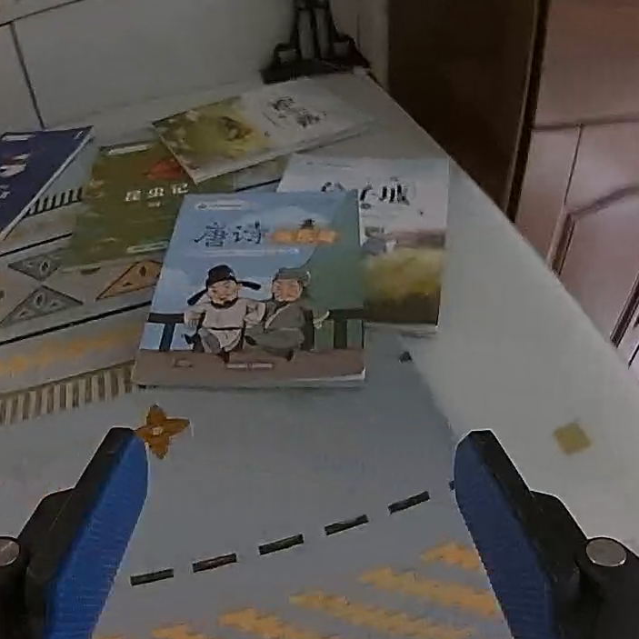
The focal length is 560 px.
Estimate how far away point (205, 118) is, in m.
0.658
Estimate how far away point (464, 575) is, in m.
0.277
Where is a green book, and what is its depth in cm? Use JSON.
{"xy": [132, 215], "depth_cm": 53.4}
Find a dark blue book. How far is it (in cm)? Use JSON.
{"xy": [9, 184], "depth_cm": 60.6}
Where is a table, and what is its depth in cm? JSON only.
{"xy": [533, 341], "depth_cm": 39.2}
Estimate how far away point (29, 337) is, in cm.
43.5
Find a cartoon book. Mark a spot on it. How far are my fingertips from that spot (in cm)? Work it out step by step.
Where the fingertips would meet: at (301, 448), depth ~ 12.9 cm
Cartoon book: at (259, 293), depth ~ 43.4 cm
Forward = object depth - fingertip depth = 43.4 - 12.9 = 30.5 cm
Right of the fingertips ~ -3.0 cm
Down from the fingertips ~ -3.7 cm
Distance = sqrt(forward**2 + right**2 + down**2) = sqrt(30.5**2 + (-3.0)**2 + (-3.7)**2) = 30.9 cm
